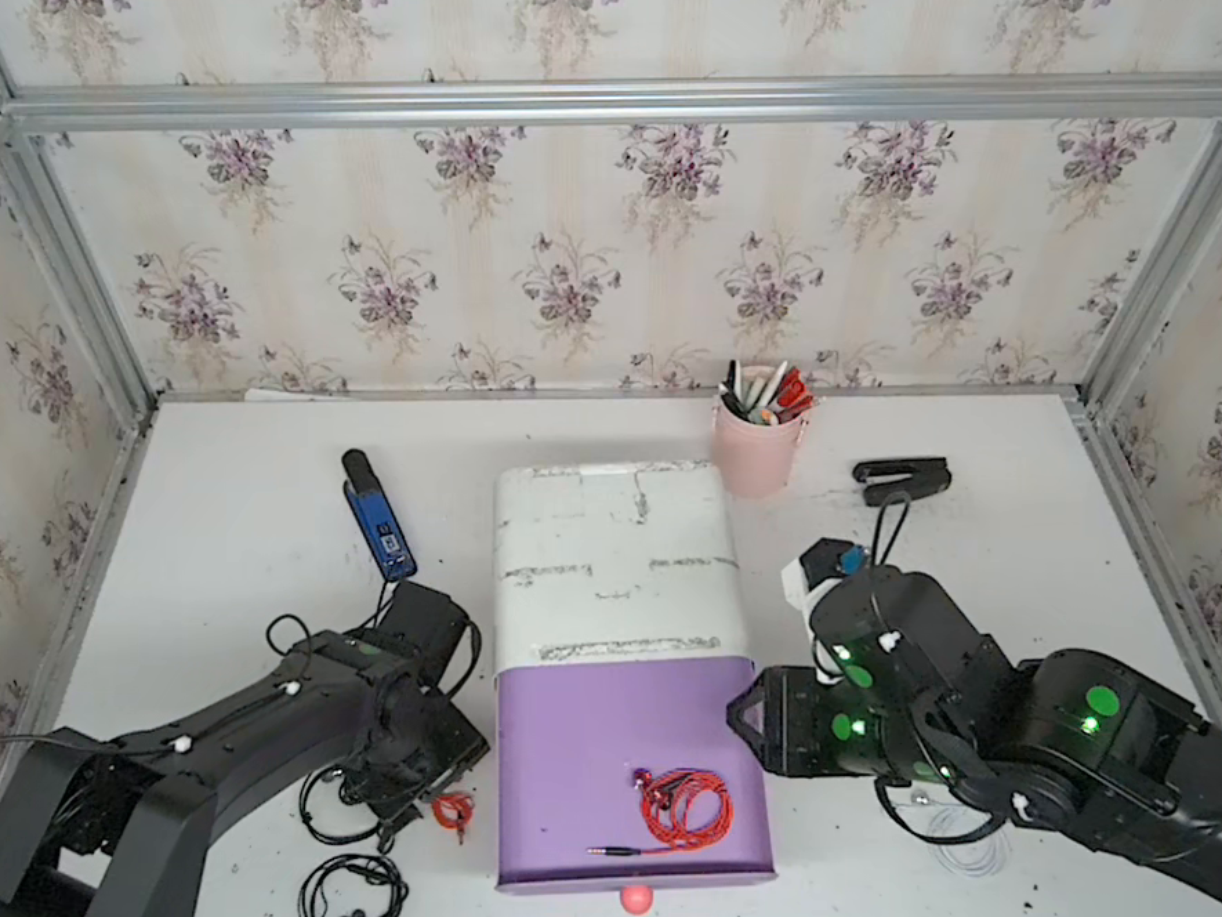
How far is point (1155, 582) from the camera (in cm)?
109.1
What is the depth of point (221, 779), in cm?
49.8
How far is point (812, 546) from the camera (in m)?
0.653
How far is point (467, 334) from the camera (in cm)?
120.9
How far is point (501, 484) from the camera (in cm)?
86.0
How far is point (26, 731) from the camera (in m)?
1.004
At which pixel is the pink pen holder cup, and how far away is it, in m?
(762, 416), 1.044 m
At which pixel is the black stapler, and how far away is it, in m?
(918, 475), 1.130 m
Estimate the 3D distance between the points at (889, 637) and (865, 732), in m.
0.092
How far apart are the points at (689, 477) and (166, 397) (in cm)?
73.9
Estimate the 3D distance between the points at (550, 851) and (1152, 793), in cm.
43.5
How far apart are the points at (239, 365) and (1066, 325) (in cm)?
100.3
